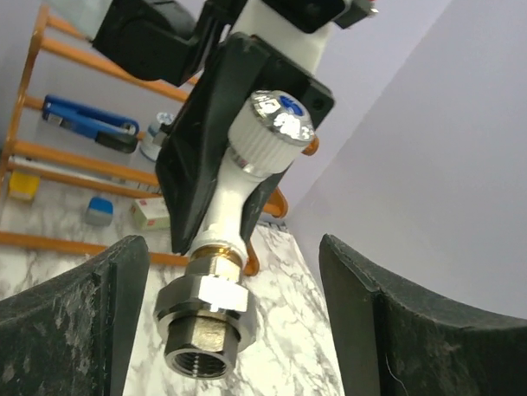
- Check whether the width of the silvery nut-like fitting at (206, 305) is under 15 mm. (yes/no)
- no
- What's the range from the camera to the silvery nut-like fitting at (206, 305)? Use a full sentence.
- By my estimate, the silvery nut-like fitting at (206, 305) is 136 mm from the camera.
